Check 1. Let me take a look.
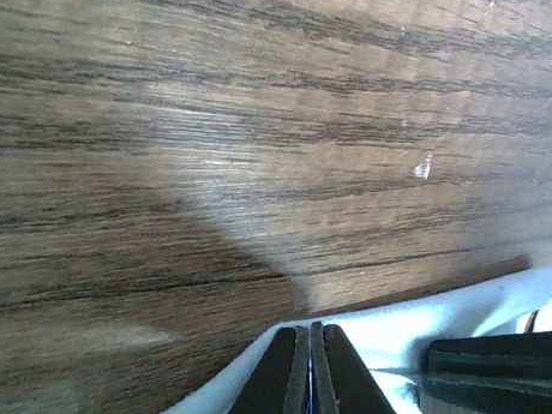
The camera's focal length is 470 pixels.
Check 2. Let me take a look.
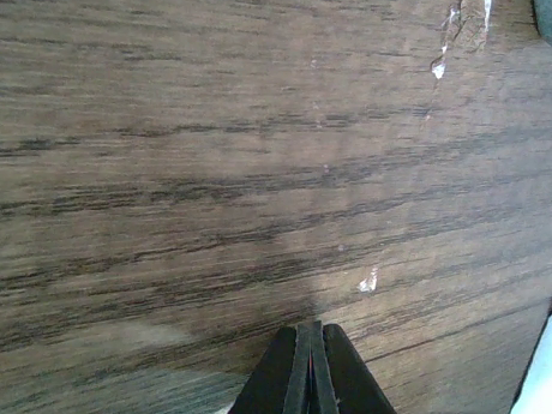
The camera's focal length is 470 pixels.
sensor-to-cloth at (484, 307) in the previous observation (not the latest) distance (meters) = 0.131
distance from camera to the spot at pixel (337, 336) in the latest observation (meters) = 0.085
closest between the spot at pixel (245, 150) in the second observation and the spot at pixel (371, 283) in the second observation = spot at pixel (245, 150) in the second observation
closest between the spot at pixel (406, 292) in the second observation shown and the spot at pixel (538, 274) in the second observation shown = spot at pixel (406, 292) in the second observation shown
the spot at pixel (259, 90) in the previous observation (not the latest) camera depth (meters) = 0.074
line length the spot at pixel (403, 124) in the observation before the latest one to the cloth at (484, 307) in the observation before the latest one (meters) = 0.067
